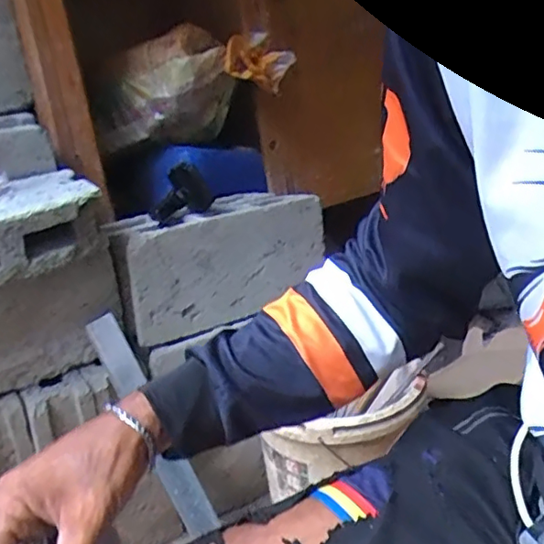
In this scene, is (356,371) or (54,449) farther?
(356,371)

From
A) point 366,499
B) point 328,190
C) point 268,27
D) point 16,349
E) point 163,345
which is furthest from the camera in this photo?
point 328,190

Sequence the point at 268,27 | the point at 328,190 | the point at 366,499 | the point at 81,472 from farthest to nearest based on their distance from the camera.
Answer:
the point at 328,190 → the point at 268,27 → the point at 366,499 → the point at 81,472

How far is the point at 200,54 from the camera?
3.870 feet

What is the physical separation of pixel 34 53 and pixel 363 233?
85.6 centimetres

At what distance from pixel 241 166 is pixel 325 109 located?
10.27 inches

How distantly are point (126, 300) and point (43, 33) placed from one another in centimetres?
49.9

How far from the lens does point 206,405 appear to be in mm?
403

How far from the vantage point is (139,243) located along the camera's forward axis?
3.103 ft

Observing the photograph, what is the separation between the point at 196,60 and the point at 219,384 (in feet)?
3.08

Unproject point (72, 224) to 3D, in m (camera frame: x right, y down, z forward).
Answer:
(-0.300, -0.071, 0.858)

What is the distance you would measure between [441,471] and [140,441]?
0.22 meters

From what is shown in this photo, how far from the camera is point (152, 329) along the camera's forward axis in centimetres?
99.2

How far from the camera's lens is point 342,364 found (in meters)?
0.43

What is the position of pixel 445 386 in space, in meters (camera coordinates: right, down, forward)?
(0.313, 0.206, 1.028)

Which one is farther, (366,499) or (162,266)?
(162,266)

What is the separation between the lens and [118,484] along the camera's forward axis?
1.172ft

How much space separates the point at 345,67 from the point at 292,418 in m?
1.22

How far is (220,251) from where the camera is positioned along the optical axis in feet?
3.41

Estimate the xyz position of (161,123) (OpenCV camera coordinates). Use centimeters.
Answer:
(-23.8, -32.1, 123.1)

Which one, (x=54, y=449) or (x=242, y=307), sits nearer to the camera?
(x=54, y=449)

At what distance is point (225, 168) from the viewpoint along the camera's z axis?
135.9 centimetres

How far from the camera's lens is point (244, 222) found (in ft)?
3.49
